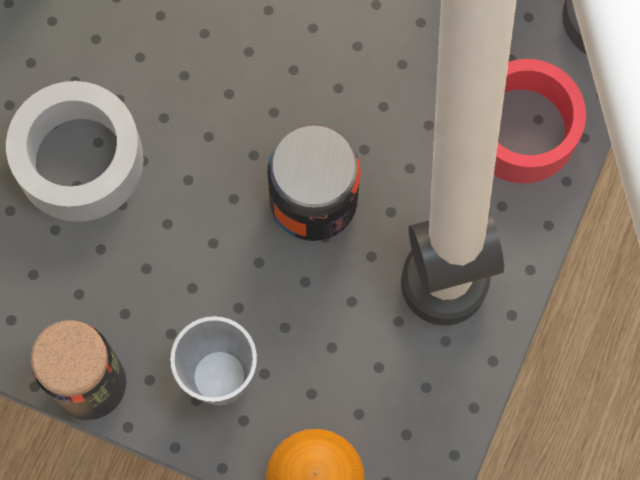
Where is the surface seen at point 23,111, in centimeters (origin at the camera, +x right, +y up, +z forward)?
(-25.0, 10.8, 135.2)

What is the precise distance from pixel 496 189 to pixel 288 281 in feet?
0.648

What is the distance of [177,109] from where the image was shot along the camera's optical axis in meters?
1.404

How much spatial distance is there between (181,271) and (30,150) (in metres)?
0.164

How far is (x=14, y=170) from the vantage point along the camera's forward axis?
4.393ft

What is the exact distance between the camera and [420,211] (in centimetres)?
138.2

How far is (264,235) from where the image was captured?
1376 millimetres

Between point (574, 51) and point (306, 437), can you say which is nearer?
point (306, 437)

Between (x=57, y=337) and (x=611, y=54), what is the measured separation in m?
0.652

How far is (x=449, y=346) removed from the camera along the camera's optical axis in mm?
1352

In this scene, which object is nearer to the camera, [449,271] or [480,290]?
[449,271]

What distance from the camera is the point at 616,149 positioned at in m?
0.700

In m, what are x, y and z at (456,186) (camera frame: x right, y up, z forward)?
(0.094, 0.037, 1.101)

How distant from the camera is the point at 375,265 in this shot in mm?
1370

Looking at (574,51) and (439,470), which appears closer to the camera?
(439,470)

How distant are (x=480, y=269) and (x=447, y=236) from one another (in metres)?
0.063

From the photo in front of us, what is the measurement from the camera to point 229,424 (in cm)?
133.4

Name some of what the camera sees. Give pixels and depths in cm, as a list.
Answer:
- cup [214, 360]: 134.4 cm
- jar [78, 370]: 121.7 cm
